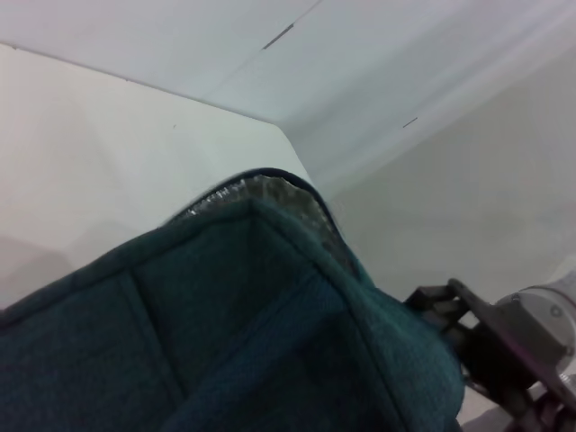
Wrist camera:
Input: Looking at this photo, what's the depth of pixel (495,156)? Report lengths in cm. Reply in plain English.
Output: The camera sees pixel (495,156) at a depth of 147.6 cm.
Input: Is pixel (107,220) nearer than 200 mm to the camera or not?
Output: no
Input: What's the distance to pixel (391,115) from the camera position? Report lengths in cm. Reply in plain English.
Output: Pixel (391,115) appears at a camera distance of 112.1 cm.
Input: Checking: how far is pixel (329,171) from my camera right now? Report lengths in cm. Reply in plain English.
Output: Along the camera's viewing axis, pixel (329,171) is 129.3 cm out.
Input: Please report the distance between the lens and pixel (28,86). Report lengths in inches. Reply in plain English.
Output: Looking through the camera, pixel (28,86) is about 16.6 in away.
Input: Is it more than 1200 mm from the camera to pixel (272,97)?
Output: no
